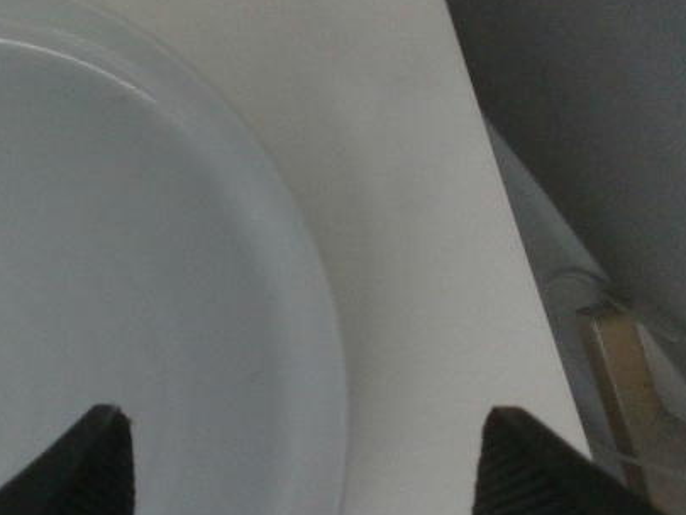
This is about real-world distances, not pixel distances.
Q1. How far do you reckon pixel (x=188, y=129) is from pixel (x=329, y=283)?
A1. about 0.049 metres

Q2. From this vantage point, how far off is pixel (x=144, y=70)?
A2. about 0.176 metres

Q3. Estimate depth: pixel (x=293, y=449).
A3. about 0.175 metres

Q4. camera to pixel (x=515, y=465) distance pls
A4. about 0.104 metres

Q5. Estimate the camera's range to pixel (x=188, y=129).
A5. about 0.176 metres

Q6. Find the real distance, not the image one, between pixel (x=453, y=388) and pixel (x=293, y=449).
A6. about 0.039 metres

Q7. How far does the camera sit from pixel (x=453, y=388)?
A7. about 0.179 metres

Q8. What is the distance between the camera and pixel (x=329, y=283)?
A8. about 0.173 metres

